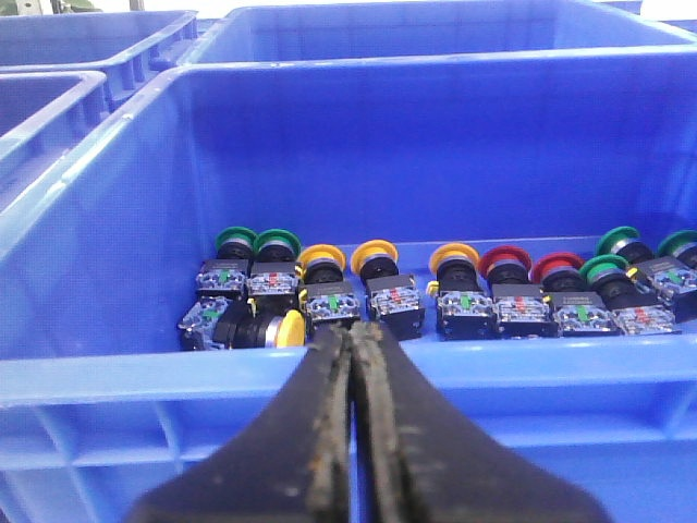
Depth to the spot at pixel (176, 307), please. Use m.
about 0.35 meters
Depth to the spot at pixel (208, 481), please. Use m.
about 0.06 meters
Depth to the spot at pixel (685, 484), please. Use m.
about 0.18 meters
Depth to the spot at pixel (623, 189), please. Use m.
about 0.45 meters
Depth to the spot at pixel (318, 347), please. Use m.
about 0.10 meters
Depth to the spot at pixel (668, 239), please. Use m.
about 0.42 meters
